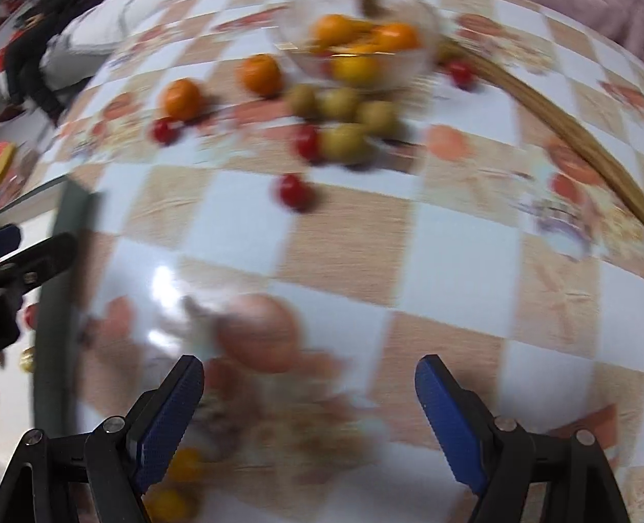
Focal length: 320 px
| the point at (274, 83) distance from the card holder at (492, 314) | No card holder in view. |
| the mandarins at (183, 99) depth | 0.202 m. |
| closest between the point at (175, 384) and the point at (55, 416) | The point at (175, 384). |
